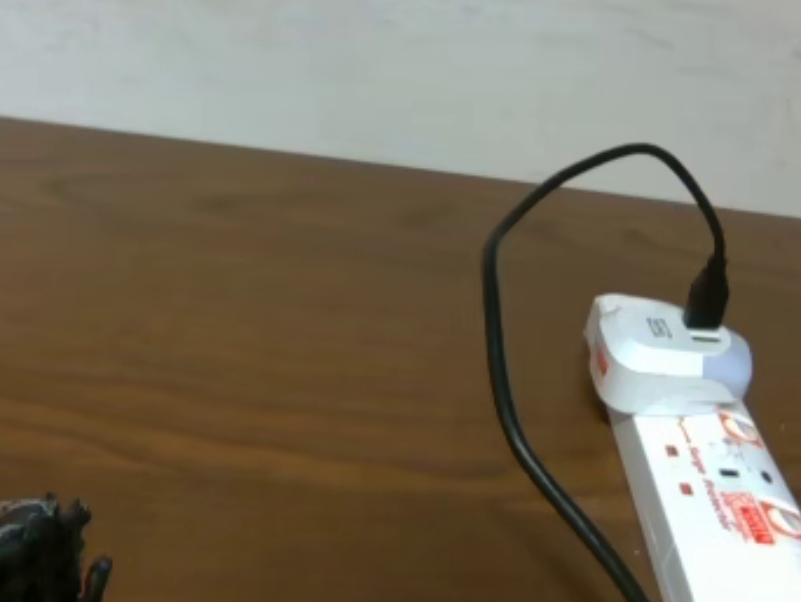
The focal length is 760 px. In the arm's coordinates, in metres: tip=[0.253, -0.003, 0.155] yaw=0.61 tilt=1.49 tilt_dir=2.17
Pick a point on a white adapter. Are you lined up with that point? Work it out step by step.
White adapter: pixel (743, 577)
Spot straight below the gripper: below the picture
Offset right in the picture ≈ 0.123 m
Offset up in the picture ≈ 0.122 m
Picture right, in the arm's axes = (cos(yaw), sin(yaw)) = (cos(0.61), sin(0.61)) = (0.820, 0.573)
Picture up, in the arm's axes = (-sin(yaw), cos(yaw)) = (-0.573, 0.820)
Move = offset right · picture right + offset up · picture up = 0.123 · (0.820, 0.573) + 0.122 · (-0.573, 0.820) = (0.031, 0.171) m
Goal = tip + move = (0.253, -0.003) + (0.031, 0.171) = (0.284, 0.168) m
Distance to move = √(0.031² + 0.171²) = 0.174 m
Lined up (within 0.02 m)? 0.174 ≥ 0.02, so no
